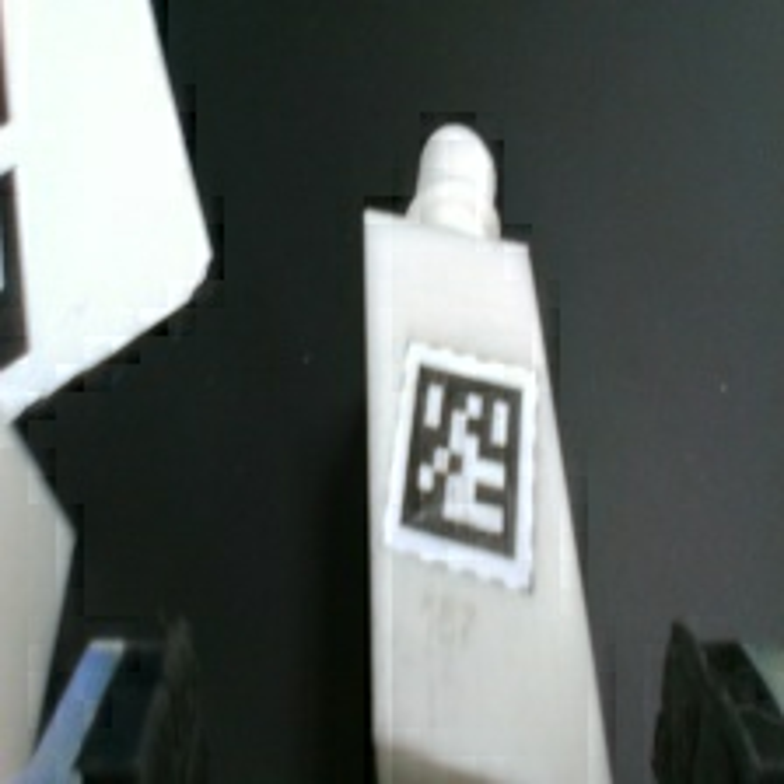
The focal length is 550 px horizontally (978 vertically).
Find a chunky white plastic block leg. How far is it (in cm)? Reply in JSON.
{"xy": [484, 659], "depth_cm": 8.6}
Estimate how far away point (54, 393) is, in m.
0.148
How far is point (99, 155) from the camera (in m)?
0.179
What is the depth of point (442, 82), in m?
0.188
